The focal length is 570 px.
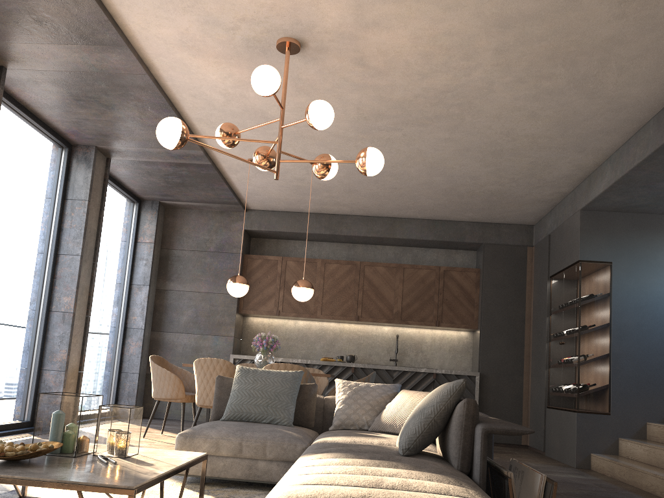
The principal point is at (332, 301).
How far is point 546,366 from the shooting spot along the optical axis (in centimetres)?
705

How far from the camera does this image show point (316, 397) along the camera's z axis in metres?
4.44

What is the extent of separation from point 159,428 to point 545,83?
17.5 ft

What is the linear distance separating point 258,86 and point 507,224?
5341 millimetres

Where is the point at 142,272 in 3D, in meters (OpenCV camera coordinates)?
(-2.61, -0.41, 7.89)

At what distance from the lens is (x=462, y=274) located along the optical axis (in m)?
8.11

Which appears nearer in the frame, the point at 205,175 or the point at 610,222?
the point at 610,222

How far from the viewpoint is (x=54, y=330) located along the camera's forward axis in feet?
19.3

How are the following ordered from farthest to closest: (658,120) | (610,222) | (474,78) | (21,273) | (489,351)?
(489,351)
(610,222)
(21,273)
(658,120)
(474,78)

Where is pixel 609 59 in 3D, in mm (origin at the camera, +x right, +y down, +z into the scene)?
(1924, -1673, 3966)

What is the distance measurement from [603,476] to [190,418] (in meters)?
5.17

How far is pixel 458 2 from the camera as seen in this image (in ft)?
11.5

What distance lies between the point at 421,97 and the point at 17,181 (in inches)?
148

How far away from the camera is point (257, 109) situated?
5.12m

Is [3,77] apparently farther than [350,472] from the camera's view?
Yes

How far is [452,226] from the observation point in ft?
26.5

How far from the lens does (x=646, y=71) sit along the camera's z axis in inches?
160

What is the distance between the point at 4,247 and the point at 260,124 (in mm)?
2799

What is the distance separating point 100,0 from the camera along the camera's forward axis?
3.72 metres

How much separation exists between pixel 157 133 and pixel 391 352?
5618 mm

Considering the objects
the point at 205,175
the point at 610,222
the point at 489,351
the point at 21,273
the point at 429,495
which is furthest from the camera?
the point at 489,351

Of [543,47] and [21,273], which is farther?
[21,273]

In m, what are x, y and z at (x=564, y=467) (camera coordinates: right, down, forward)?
(2.41, 1.72, 5.93)
